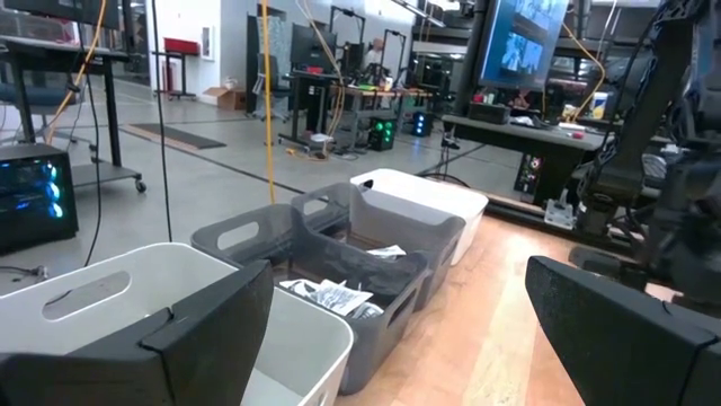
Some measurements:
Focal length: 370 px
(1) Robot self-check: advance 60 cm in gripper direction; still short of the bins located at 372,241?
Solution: No.
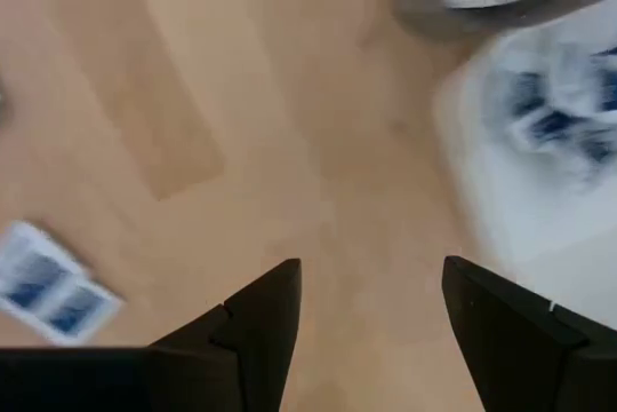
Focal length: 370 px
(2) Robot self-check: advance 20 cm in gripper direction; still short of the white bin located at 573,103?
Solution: No.
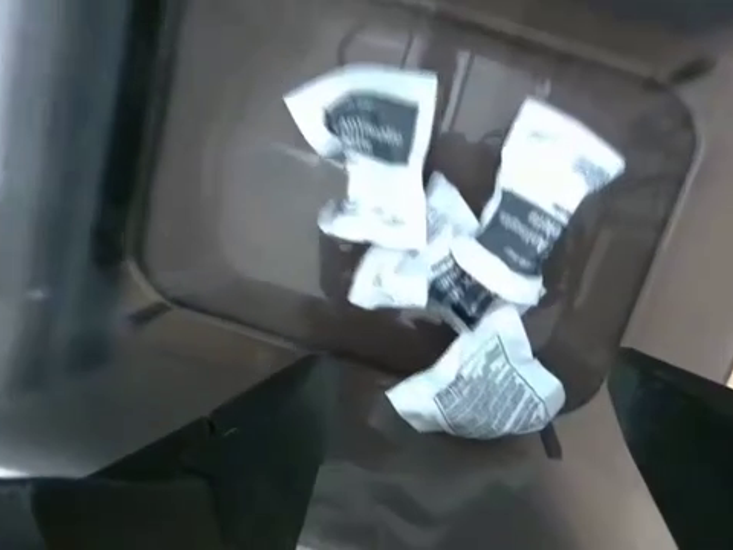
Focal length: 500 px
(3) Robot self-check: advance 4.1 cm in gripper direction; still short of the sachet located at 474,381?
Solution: No.
